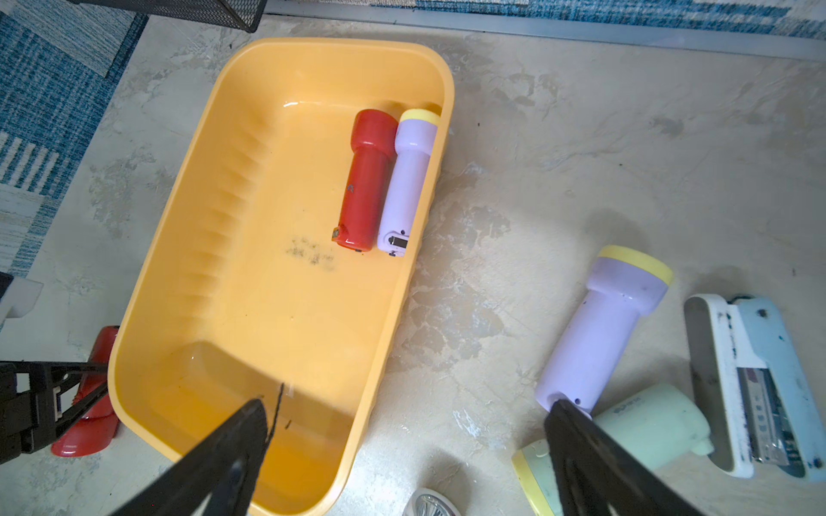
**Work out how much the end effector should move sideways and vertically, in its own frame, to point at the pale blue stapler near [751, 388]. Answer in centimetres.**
Right by 21.8 cm; down by 6.5 cm.

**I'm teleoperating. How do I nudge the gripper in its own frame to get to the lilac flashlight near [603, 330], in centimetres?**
Right by 13.4 cm; down by 4.6 cm; forward by 9.7 cm.

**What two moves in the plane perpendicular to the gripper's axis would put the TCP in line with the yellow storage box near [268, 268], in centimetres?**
Left by 15.9 cm; down by 6.9 cm.

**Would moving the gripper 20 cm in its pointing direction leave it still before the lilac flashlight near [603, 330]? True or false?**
False.

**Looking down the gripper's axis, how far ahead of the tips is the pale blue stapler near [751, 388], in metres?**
0.069 m.

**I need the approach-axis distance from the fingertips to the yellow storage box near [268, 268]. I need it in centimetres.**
22.0 cm.

